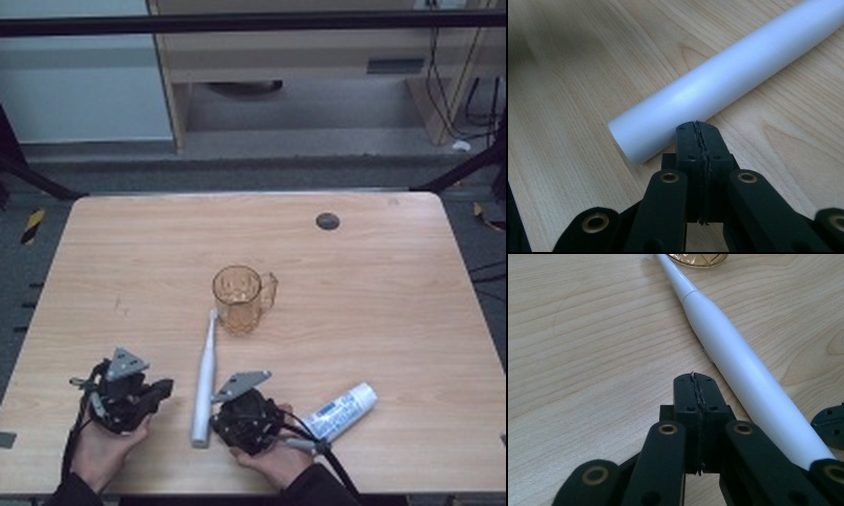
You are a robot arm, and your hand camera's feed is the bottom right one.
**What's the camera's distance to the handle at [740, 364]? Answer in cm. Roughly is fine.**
roughly 14 cm

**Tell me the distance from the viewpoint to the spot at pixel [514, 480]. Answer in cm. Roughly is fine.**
roughly 11 cm

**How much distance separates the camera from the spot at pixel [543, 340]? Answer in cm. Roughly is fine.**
roughly 15 cm

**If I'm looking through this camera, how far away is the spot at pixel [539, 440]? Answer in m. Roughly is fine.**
roughly 0.12 m

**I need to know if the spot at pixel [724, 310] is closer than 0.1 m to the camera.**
no

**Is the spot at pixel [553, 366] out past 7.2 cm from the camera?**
yes

